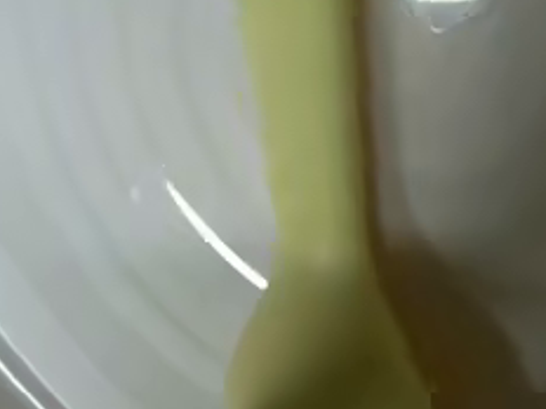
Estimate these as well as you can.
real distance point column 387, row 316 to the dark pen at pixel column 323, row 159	Dark pen not visible
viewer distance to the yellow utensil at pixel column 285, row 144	3.3 in
